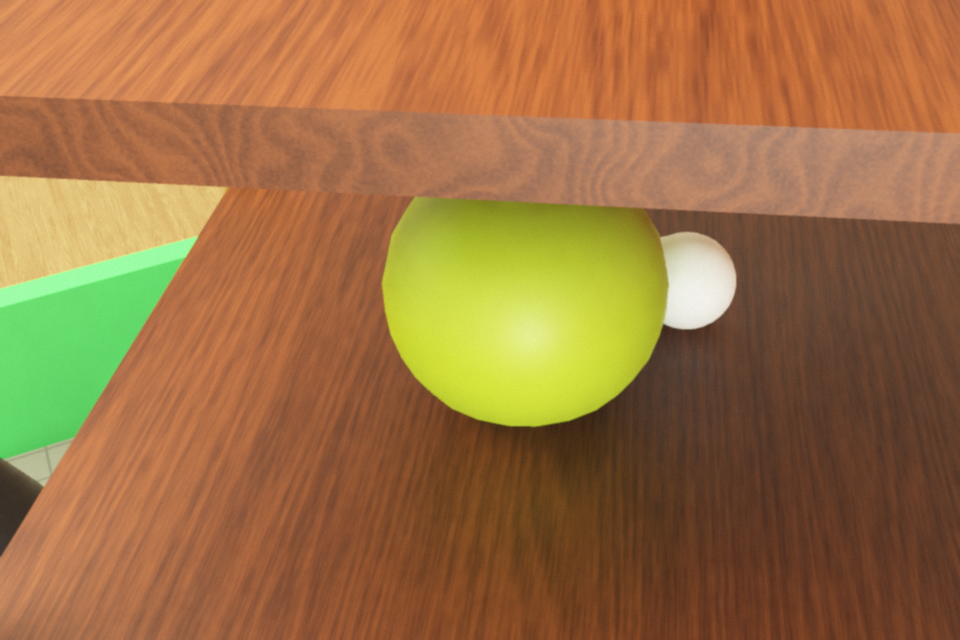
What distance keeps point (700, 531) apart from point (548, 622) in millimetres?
47

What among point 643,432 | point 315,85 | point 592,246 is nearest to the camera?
point 315,85

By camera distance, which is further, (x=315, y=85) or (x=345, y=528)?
(x=345, y=528)

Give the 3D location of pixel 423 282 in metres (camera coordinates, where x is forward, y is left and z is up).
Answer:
(0.265, 0.014, 0.009)

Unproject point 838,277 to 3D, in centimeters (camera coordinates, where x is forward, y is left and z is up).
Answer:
(34.8, -11.5, 1.4)

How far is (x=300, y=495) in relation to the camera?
28.3cm

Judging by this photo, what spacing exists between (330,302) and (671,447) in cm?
12.0

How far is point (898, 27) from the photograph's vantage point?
155mm

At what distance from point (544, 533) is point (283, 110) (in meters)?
0.16

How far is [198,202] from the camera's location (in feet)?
8.11

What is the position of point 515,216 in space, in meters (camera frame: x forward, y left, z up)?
(0.259, -0.008, 0.025)

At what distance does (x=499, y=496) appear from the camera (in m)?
0.28

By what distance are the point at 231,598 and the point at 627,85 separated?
0.17 metres

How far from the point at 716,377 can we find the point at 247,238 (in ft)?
0.55

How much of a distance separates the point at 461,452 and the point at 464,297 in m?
0.05

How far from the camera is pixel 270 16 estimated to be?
0.17 meters

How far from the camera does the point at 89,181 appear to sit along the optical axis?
256.1 centimetres

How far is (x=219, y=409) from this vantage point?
310 mm

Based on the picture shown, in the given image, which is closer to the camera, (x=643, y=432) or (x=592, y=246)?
(x=592, y=246)

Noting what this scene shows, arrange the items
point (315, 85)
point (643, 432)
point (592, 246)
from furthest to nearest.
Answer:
1. point (643, 432)
2. point (592, 246)
3. point (315, 85)

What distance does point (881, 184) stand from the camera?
13.7 centimetres

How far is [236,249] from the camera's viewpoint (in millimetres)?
372
